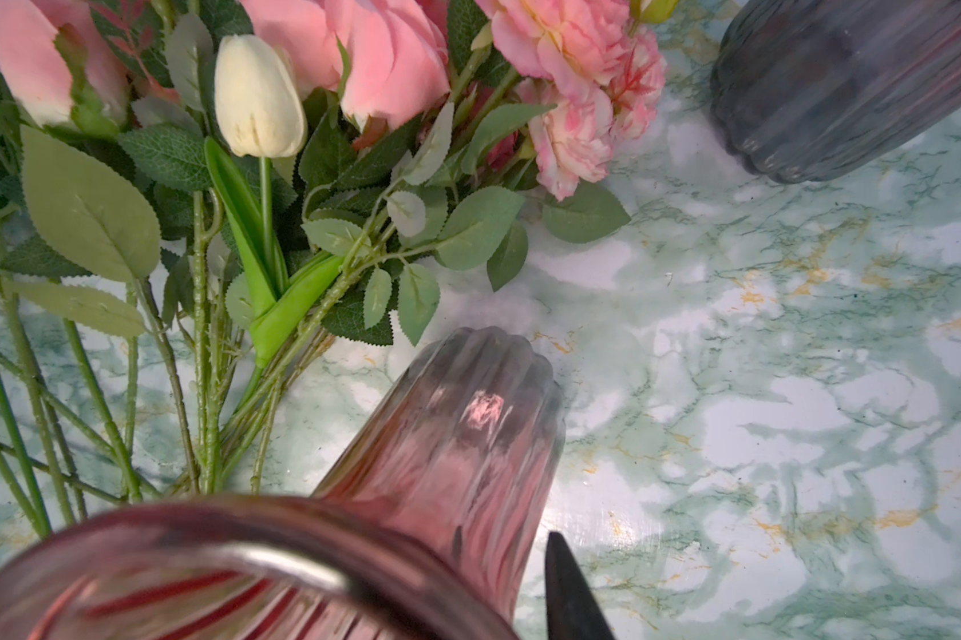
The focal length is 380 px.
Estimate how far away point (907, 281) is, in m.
0.234
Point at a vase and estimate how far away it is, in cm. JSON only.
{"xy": [835, 77], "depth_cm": 16.3}
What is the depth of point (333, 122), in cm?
18.5
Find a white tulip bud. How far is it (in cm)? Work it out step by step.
Location: (259, 108)
Edges: (214, 96), (299, 96)
Apparent size = 299 - 214 = 85 px
Real size ≈ 3.6 cm
Depth = focal length × real size / apparent size = 380 × 3.6 / 85 = 16.1 cm
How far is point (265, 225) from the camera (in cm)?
19.5
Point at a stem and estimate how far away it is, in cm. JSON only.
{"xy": [145, 294], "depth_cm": 21.2}
